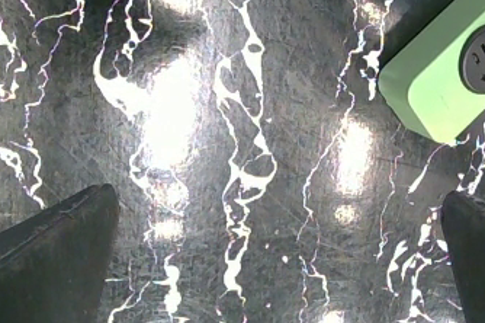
Which sideways direction, as seen in the image, moves the gripper toward the green power strip at (423, 88)?
=> Right
Would moving the gripper ahead by 6 cm carry its fingertips past the green power strip at (423, 88)? Write 1 for yes and 0 for no.
=> 0
